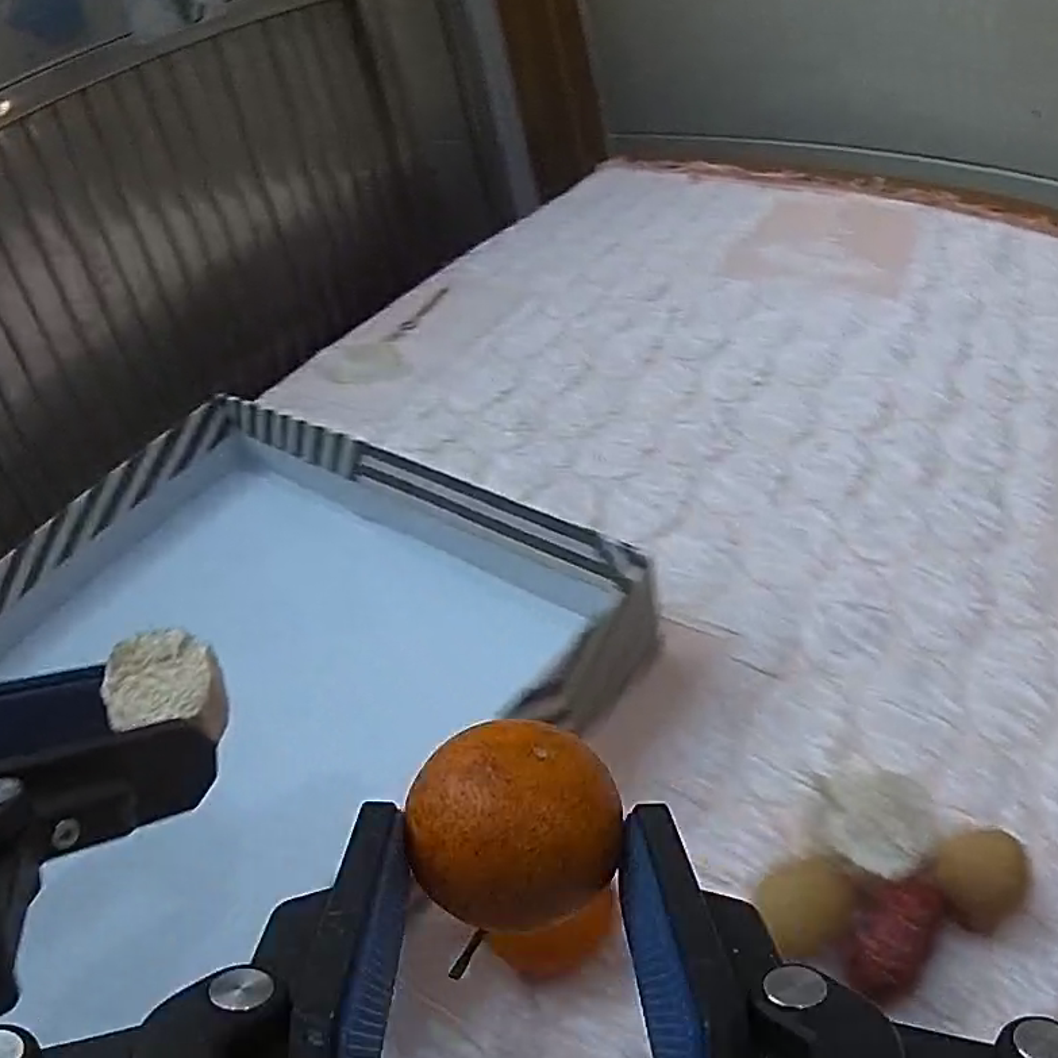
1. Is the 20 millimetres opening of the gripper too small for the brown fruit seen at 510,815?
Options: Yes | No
Yes
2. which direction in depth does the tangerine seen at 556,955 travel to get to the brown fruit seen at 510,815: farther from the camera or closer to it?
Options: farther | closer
closer
